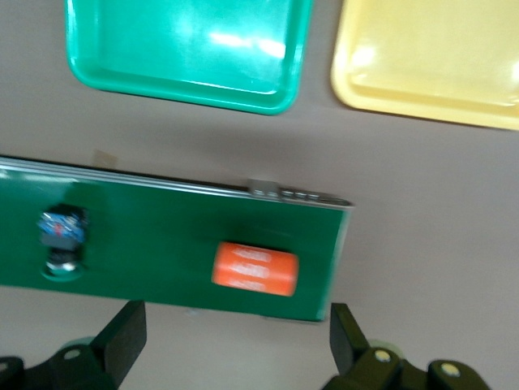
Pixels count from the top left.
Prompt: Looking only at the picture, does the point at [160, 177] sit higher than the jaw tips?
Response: Yes.

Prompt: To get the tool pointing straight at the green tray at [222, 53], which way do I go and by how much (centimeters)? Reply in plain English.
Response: Approximately 3.2 cm left and 19.9 cm up.

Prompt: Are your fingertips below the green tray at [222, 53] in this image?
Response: Yes.

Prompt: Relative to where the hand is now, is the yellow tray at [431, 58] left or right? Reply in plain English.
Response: Looks like right.

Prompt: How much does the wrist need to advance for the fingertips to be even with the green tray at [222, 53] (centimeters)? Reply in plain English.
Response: Approximately 21.7 cm.

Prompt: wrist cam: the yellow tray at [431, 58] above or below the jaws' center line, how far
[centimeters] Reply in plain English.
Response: Just 19.4 cm up.

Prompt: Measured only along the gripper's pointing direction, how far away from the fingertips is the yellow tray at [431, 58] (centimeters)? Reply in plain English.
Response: Still 21.5 cm.

